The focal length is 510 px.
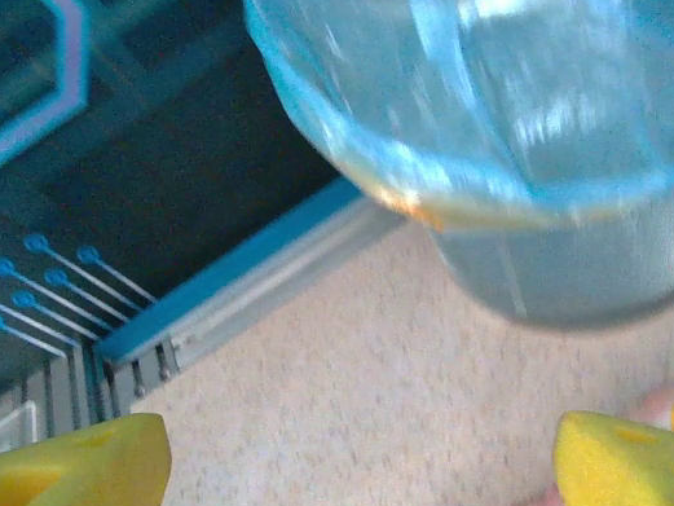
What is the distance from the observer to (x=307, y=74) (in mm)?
181

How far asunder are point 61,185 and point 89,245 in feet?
0.22

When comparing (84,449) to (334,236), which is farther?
(334,236)

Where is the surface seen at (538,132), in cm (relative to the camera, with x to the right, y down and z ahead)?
(5.8, -3.5, 14.3)

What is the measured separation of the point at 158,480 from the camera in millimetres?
90

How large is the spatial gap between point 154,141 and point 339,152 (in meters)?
0.28

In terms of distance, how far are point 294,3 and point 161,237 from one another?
363 millimetres

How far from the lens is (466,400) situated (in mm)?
355

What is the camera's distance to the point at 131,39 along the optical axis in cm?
36.3

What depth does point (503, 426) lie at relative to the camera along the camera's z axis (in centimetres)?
33.6

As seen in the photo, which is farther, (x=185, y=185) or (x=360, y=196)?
(x=360, y=196)

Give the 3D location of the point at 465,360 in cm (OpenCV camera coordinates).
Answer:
(9.4, 7.9, 37.0)

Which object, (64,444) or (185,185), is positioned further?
(185,185)

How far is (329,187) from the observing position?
0.53m

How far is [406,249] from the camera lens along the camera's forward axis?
17.33 inches

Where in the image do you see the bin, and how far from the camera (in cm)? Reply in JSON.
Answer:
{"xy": [558, 128], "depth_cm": 14.0}

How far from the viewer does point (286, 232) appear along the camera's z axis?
0.53m

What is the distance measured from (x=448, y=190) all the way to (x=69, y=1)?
30.2 centimetres
